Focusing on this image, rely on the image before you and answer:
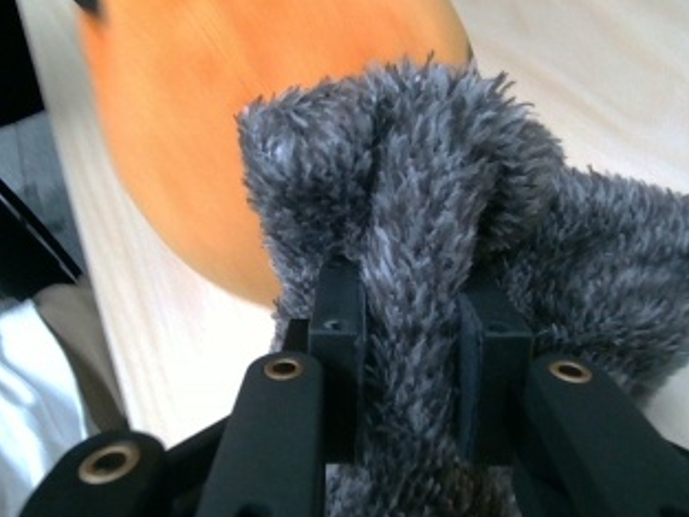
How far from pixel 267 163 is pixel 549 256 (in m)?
0.055

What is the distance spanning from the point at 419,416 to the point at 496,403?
1.3 centimetres

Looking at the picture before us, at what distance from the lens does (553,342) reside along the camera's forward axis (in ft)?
0.301

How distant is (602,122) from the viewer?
0.191 metres

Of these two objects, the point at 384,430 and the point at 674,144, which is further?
the point at 674,144

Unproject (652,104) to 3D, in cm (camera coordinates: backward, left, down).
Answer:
(-18.9, -12.4, -6.2)

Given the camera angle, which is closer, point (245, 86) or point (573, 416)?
point (573, 416)

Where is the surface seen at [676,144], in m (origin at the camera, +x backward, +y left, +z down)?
(-0.178, -0.126, -0.043)

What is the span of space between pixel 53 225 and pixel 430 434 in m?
1.479

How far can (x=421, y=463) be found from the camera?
78mm

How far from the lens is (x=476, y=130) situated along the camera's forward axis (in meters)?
0.078

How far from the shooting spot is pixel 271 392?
63mm

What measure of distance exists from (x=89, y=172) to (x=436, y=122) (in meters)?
0.245

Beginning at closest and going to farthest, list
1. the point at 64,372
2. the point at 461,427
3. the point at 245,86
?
the point at 461,427 < the point at 245,86 < the point at 64,372

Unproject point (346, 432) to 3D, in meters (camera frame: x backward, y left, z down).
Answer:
(-0.074, 0.000, 0.027)

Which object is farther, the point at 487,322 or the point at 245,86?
the point at 245,86

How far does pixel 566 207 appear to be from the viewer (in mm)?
89

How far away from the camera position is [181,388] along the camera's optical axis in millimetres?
186

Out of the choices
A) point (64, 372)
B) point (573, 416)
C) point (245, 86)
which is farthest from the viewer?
point (64, 372)

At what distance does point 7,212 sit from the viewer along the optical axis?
0.433m

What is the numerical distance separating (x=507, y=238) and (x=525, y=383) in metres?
0.029

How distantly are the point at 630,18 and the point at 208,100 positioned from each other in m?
0.204

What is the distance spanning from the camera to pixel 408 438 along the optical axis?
0.078 meters
